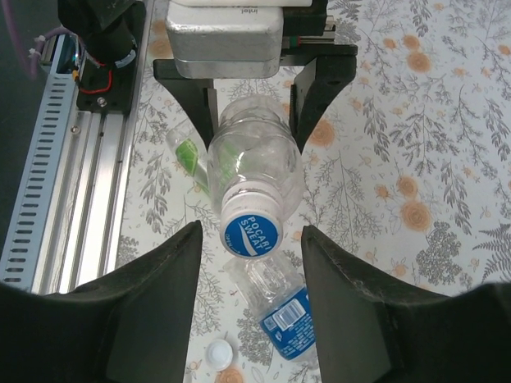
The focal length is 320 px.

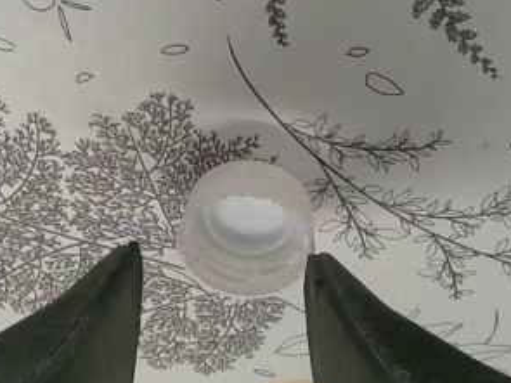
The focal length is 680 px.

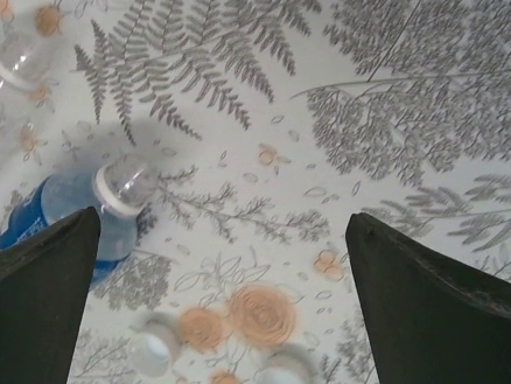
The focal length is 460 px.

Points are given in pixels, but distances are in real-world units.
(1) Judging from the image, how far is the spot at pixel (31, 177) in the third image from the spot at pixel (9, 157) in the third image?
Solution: 2.1 centimeters
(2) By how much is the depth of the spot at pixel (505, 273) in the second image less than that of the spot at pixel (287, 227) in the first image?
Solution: 24.0 centimeters
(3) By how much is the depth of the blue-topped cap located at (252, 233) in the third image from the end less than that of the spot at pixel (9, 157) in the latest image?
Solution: 15.4 centimeters
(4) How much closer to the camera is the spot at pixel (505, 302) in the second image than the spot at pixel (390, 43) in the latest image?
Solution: 4.4 centimeters
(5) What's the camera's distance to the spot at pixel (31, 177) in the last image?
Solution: 29.8 centimeters
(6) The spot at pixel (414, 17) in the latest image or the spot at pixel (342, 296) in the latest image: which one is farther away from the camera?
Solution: the spot at pixel (342, 296) in the latest image
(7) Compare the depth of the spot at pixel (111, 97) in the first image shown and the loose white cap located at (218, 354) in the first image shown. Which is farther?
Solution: the spot at pixel (111, 97) in the first image shown
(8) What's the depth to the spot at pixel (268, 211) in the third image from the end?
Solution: 14.4 centimeters
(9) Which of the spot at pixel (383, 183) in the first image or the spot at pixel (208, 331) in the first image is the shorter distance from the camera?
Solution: the spot at pixel (208, 331) in the first image
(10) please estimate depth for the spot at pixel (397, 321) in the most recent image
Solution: 11.0 centimeters
